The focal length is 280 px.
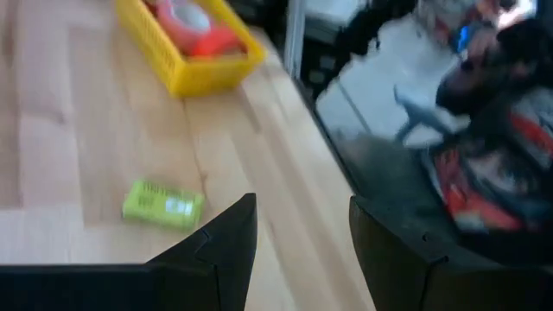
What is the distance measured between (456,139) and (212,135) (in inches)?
20.74

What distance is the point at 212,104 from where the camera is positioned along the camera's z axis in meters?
0.307

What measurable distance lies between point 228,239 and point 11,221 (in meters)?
0.179

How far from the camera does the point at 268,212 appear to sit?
0.263 metres

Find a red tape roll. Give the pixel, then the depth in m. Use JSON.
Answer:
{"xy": [187, 15], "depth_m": 0.284}

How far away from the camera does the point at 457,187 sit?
0.538 m

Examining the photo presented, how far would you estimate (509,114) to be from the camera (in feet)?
1.629

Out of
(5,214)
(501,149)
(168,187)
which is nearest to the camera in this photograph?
(5,214)

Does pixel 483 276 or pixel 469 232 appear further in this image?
pixel 469 232

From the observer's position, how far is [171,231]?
0.212 m

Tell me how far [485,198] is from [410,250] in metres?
0.546

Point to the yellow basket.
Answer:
(187, 60)

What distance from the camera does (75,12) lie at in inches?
11.07

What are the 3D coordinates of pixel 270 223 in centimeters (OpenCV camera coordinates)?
(-0.8, 6.0, 25.7)

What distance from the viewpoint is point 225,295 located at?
67 mm

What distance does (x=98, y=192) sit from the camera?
0.201 m

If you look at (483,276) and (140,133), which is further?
(140,133)

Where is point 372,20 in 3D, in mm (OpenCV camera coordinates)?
(173, -254, 512)

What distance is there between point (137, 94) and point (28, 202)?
0.127 metres
